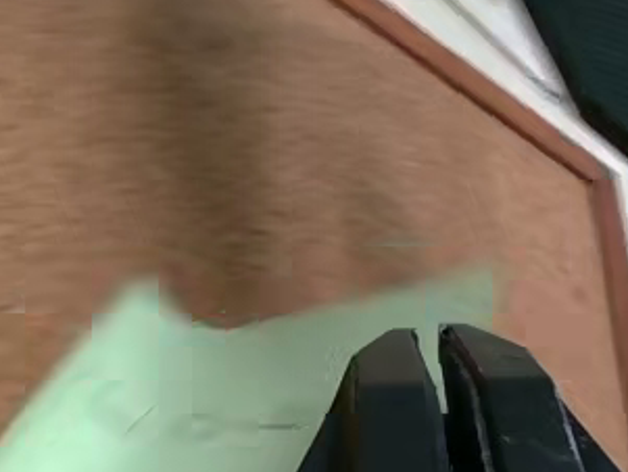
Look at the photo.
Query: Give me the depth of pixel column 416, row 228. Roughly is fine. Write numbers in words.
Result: twenty-four centimetres
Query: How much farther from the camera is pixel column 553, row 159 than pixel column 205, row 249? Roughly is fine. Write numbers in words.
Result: fourteen centimetres
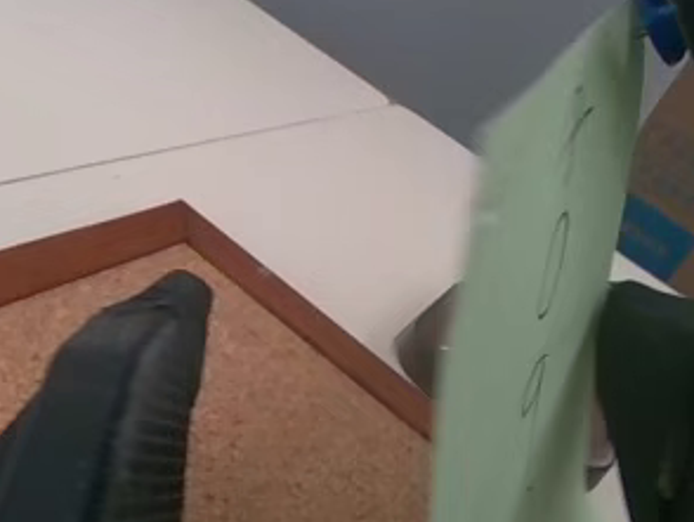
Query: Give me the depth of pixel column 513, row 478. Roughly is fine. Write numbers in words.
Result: nine centimetres
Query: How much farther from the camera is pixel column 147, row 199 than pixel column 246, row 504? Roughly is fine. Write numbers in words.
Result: thirteen centimetres
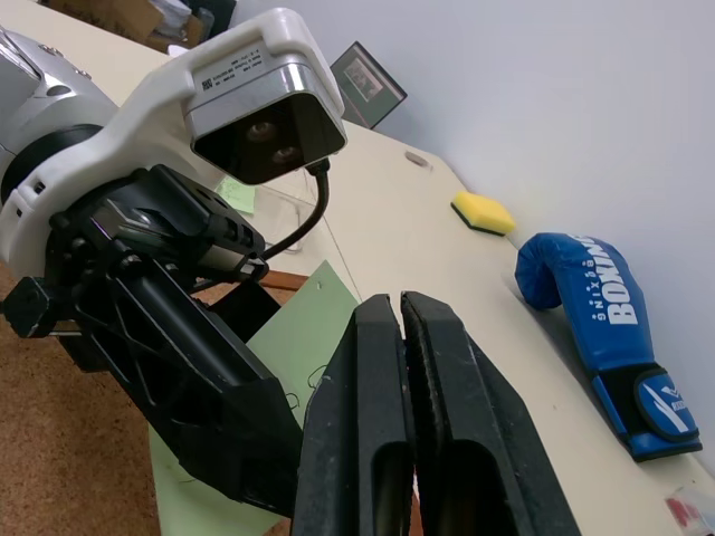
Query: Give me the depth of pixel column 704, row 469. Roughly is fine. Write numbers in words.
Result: forty-nine centimetres
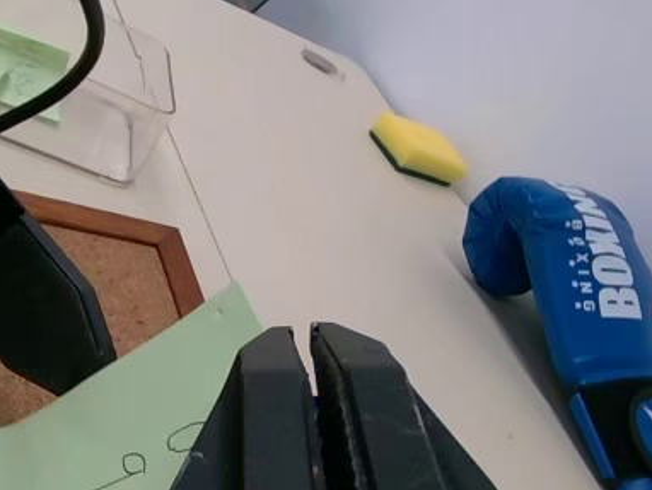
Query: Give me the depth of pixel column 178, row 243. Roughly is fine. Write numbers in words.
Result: thirty-six centimetres
